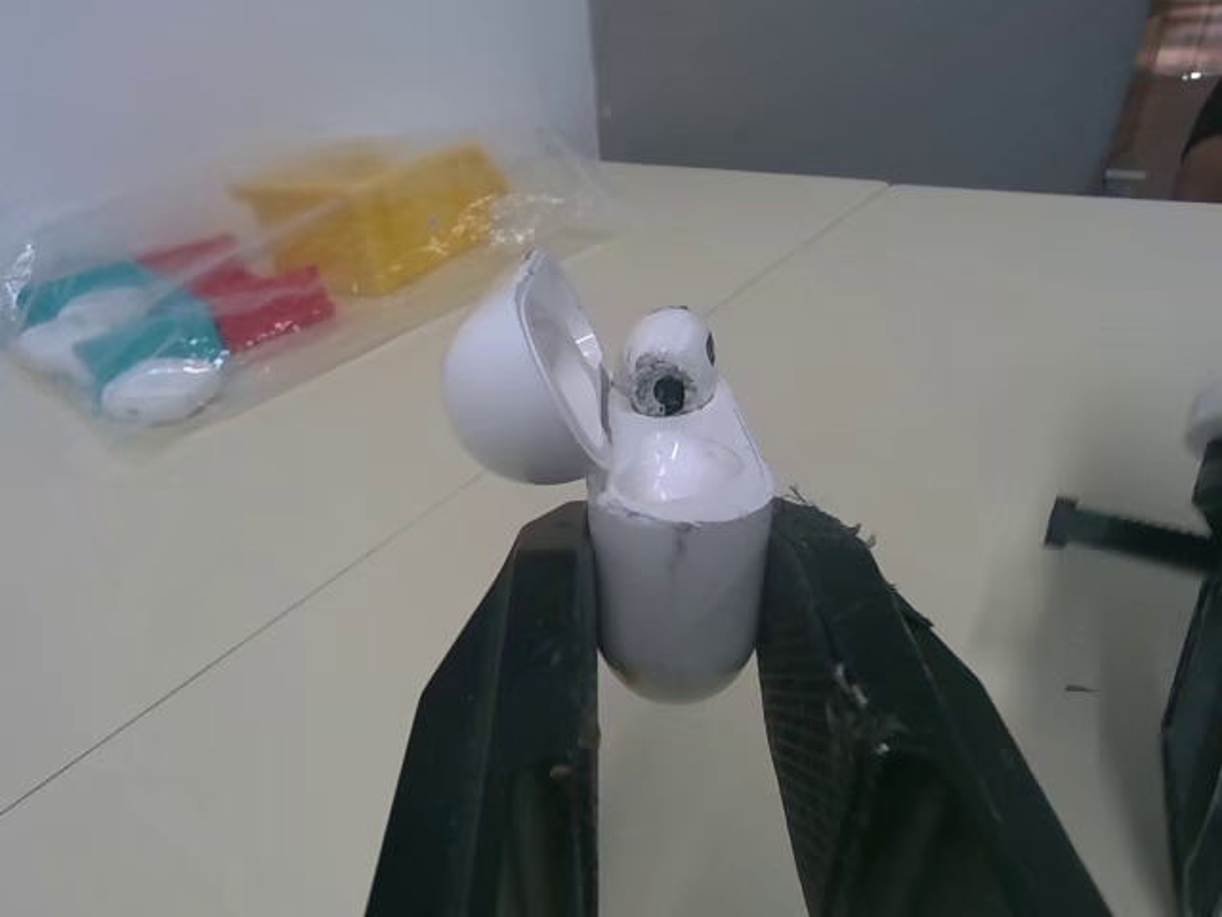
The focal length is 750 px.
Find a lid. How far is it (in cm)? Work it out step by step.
Pixel: (527, 383)
Edges: (487, 297), (569, 480)
Apparent span = sqrt((569 - 487)^2 + (480 - 297)^2) = 201 px
True span: about 2.1 cm
Depth = focal length * true span / apparent span = 750 * 2.1 / 201 = 7.8 cm
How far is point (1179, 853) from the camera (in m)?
0.148
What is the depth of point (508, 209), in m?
0.550
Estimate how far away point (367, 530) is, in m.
0.278
